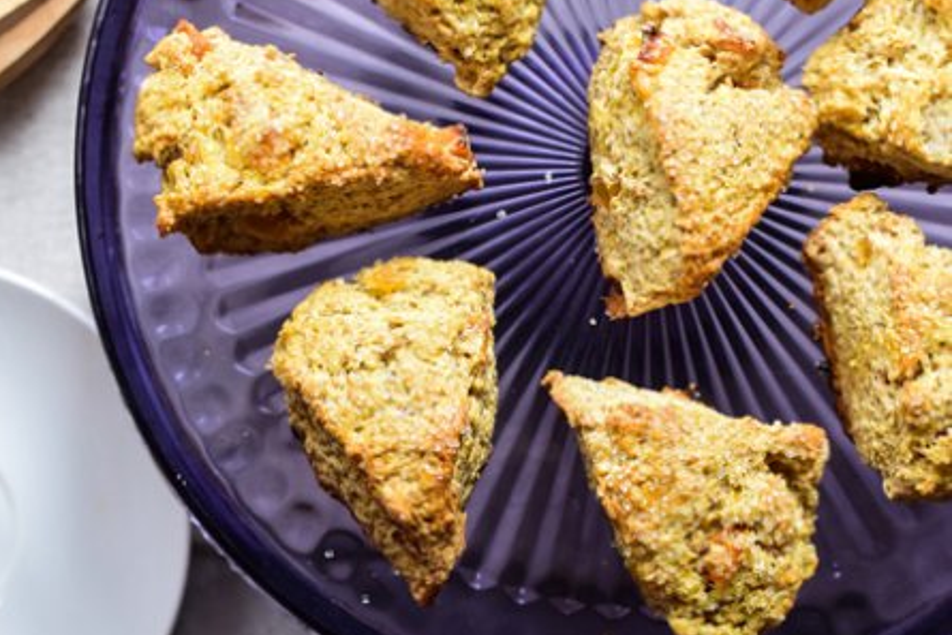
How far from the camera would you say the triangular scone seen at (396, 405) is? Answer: It's 65.0 cm away.
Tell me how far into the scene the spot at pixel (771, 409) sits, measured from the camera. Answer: Its depth is about 67.9 cm.
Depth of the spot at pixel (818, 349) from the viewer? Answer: Estimated at 67.7 cm.
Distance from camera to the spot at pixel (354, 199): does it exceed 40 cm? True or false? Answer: True
